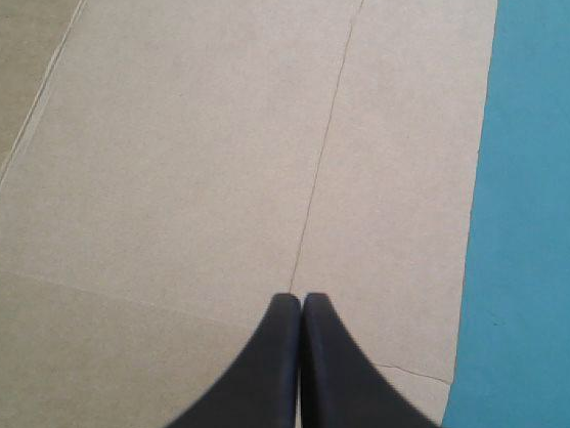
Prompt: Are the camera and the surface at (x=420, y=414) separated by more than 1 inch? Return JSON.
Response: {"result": true}

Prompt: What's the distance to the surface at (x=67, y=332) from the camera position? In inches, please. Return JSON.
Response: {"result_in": 11}

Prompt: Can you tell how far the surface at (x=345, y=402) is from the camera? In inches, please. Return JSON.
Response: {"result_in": 3}

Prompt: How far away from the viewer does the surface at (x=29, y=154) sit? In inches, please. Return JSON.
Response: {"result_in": 13}

